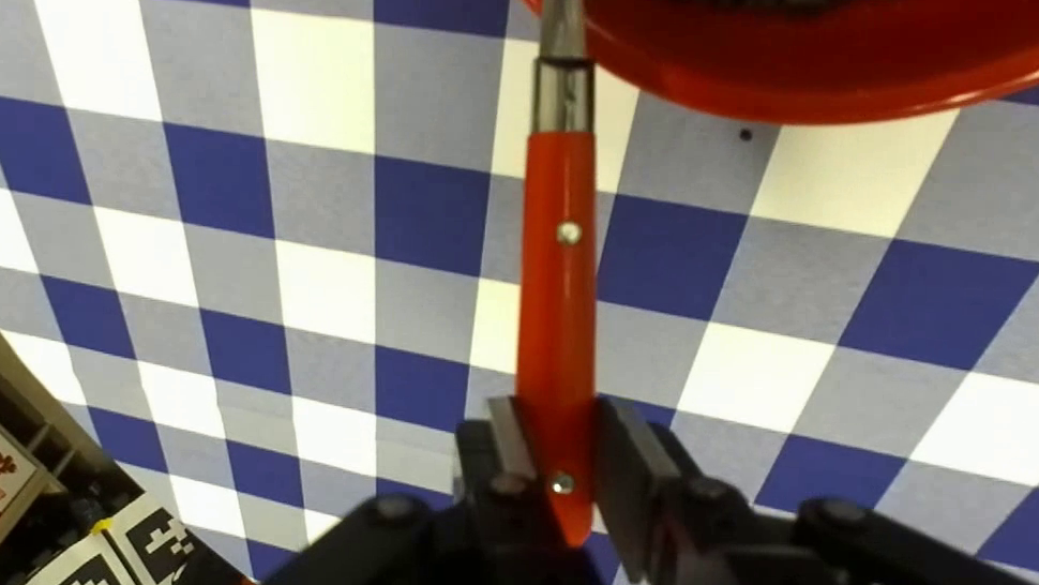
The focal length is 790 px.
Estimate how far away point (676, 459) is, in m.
0.14
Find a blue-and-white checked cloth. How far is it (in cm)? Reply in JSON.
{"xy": [325, 225], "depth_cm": 29.6}
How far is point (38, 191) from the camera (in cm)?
33.1
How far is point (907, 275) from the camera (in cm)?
24.0
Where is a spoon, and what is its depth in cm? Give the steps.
Position in the image: (557, 298)
Edge pixels: (522, 260), (597, 261)
Apparent size = sqrt((597 - 522)**2 + (261 - 260)**2) = 75 px
Actual size ~ 1.5 cm
Depth = focal length * actual size / apparent size = 790 * 1.5 / 75 = 15.8 cm
